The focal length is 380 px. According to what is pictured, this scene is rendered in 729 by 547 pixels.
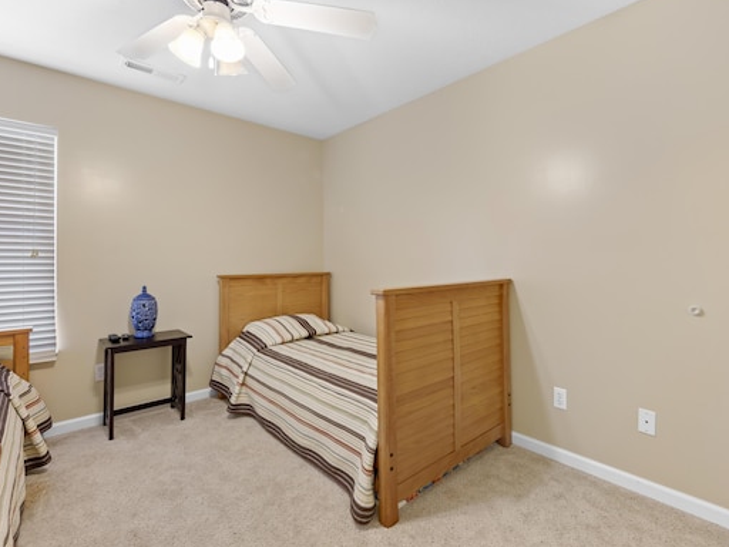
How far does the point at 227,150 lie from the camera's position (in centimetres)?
332

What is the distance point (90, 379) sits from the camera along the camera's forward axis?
9.04 feet

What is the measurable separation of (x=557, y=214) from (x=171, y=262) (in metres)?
2.81

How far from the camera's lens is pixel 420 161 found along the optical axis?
9.53 ft

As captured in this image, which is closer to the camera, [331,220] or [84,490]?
[84,490]

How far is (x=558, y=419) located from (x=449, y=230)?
1367 millimetres

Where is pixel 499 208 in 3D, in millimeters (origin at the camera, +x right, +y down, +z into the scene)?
(865, -418, 2405)

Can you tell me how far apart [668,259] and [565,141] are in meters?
0.81

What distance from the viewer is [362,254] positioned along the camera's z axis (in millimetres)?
3519

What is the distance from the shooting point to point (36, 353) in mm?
2586

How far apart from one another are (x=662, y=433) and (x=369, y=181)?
264cm

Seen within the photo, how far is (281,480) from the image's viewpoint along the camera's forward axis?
2027 millimetres

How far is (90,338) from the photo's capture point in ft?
9.04

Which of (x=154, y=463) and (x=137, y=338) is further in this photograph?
(x=137, y=338)

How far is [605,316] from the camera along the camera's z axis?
196cm

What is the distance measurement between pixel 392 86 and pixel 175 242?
2.07 m

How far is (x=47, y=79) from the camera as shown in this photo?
2565 mm

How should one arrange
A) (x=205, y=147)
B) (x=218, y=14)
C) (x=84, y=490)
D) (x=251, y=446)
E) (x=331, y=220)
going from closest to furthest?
(x=218, y=14) → (x=84, y=490) → (x=251, y=446) → (x=205, y=147) → (x=331, y=220)

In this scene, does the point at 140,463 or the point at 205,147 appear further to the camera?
the point at 205,147

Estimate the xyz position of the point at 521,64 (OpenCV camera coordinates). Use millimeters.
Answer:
(962, -1275, 2266)

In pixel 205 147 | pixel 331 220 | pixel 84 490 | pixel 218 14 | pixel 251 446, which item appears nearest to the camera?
pixel 218 14

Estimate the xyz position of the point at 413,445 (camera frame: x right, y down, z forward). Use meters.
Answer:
(0.23, 0.79, 1.77)

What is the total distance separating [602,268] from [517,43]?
139 cm
